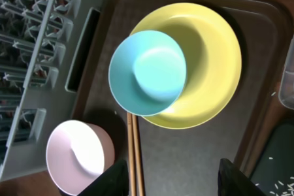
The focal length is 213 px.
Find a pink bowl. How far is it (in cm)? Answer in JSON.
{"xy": [80, 155], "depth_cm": 37.9}
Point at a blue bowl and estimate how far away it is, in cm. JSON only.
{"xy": [147, 73], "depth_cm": 34.1}
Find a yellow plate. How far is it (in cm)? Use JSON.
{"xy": [211, 60], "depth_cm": 30.9}
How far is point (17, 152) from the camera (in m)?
0.323
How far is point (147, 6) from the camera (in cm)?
35.0
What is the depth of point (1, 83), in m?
0.458
